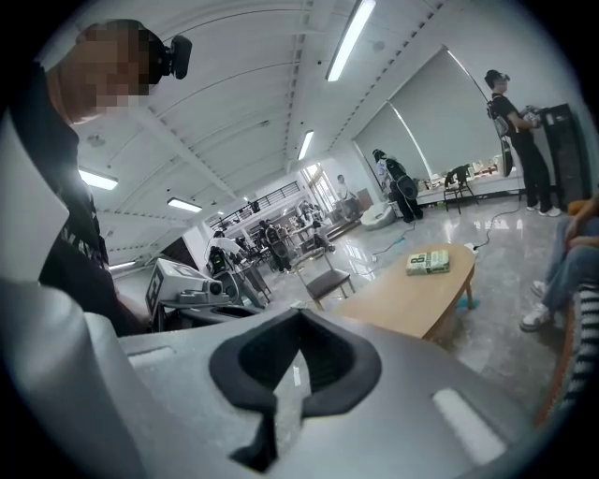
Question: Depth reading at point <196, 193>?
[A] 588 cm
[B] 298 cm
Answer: B

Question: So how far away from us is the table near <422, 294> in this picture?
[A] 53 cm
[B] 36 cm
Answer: A

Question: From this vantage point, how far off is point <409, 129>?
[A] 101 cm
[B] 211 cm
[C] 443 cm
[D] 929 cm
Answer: B

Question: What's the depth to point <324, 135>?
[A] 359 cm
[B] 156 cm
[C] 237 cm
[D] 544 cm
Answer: A

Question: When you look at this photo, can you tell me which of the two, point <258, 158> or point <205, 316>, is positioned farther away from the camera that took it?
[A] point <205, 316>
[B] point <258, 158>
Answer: B

